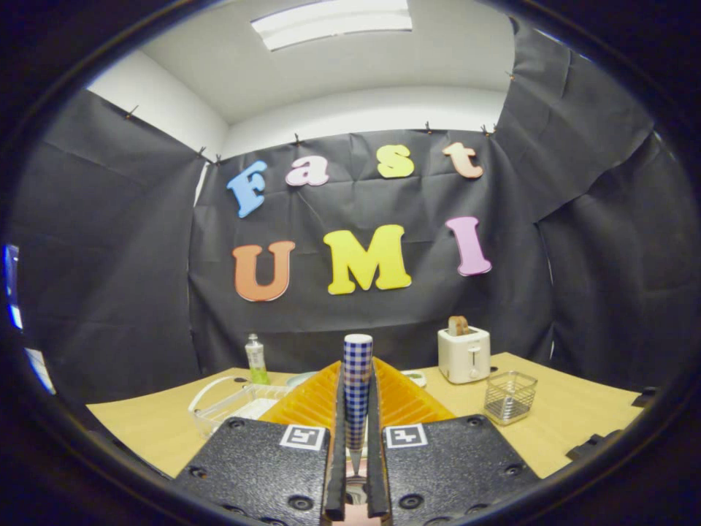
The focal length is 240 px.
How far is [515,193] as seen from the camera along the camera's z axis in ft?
3.20

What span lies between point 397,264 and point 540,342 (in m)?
0.84

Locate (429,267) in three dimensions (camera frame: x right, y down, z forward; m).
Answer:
(0.334, 0.018, 0.957)

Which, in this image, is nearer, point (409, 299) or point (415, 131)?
point (409, 299)

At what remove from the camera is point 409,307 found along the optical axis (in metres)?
0.92

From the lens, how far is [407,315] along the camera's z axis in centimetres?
91.0

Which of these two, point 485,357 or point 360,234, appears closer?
point 485,357

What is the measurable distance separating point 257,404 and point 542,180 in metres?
1.46

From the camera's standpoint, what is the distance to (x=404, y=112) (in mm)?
1377

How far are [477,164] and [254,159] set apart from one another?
4.221 ft

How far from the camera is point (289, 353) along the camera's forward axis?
909mm

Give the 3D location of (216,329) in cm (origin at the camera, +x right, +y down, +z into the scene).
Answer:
(-63.9, 35.7, 94.3)

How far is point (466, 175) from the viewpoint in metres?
1.04

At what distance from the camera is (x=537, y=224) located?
2.951ft

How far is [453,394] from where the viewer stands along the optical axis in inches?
19.04

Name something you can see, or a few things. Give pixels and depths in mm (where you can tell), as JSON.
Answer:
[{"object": "small green bottle", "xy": [257, 360], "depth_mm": 656}, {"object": "white toaster", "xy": [464, 353], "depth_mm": 538}, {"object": "clear plastic tray", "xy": [227, 402]}, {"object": "orange ribbed dish rack", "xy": [402, 398]}, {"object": "wooden table", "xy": [563, 424]}, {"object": "wire basket", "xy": [510, 397]}]

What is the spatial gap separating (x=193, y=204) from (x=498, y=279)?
1625mm
